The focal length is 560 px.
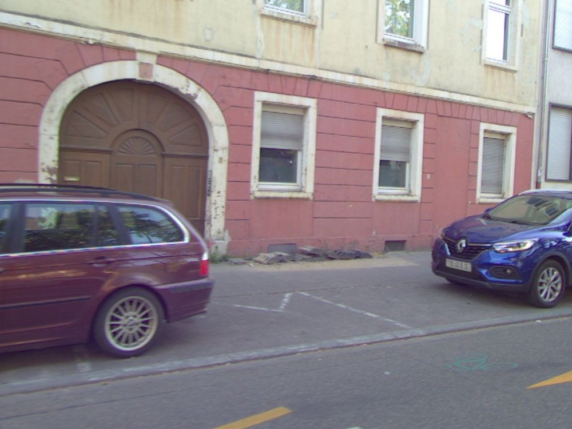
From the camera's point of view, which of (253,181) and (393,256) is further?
(393,256)

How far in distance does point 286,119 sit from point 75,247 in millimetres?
6863

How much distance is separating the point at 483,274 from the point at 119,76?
638 cm

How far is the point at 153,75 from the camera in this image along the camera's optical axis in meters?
9.25

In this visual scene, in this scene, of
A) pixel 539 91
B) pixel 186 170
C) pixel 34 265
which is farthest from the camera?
pixel 539 91

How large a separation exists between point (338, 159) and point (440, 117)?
320 cm

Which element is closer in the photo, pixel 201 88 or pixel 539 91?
pixel 201 88

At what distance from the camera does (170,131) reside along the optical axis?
32.0 feet

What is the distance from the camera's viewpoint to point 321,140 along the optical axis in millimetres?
11275

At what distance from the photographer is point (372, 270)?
388 inches

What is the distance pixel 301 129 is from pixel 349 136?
1.13m

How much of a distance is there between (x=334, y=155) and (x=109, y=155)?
14.8 ft

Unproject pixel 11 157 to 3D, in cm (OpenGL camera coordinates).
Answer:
(-402, 81, -817)

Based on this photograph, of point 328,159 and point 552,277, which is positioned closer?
point 552,277

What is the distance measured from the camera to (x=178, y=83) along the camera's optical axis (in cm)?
950

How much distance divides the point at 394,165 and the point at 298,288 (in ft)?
19.4

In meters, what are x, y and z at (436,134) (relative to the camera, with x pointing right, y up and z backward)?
(3.48, 1.79, -13.07)

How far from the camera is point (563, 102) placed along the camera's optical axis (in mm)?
15667

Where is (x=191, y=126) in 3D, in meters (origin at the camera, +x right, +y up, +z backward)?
(-1.68, 1.50, -9.95)

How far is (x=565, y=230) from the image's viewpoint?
8337 mm

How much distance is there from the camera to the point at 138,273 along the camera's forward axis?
16.6 ft

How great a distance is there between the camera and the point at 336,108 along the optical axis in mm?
11407

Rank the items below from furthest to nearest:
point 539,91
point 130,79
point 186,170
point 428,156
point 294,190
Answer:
point 539,91 > point 428,156 > point 294,190 > point 186,170 > point 130,79
